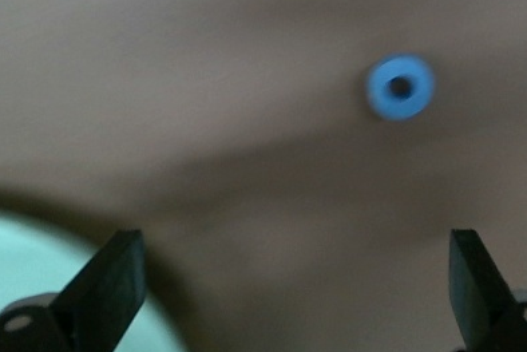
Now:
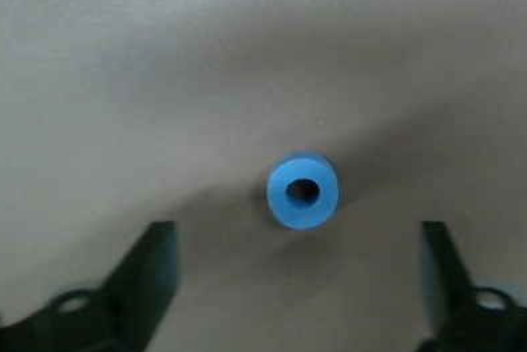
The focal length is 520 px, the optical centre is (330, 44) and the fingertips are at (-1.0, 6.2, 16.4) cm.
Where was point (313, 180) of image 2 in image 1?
[410, 77]
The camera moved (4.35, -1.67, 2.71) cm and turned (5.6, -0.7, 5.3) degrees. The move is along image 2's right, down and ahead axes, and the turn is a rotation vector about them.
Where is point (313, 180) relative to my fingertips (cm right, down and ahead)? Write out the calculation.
Same point in image 1: (410, 77)
Lens distortion: small
Without the rotation = (410, 77) rotated by (-5.6, 0.7, -5.3) degrees = (422, 121)
Shift in x = 422 - 313 = 109 px
Pixels from centre = 422 - 330 = 92 px
Depth = (focal length * move right - pixels from centre * move ahead) / shift = (520 * 4.35 - 92 * 2.71) / 109 = (2262 - 249.32) / 109 = 2012.68 / 109 = 18.5 cm
Right of the camera = (x - centre x) * depth / focal length = (313 - 330) * 18.5 / 520 = -0.6 cm
Down from the camera = (y - centre y) * depth / focal length = (180 - 44) * 18.5 / 520 = 4.8 cm
From the fingertips = (right, down, depth) - fingertips = (-0.6, 4.8, 18.5) - (-1.0, 6.2, 16.4) = (0.4, -1.4, 2.1) cm
Between the fingers? no
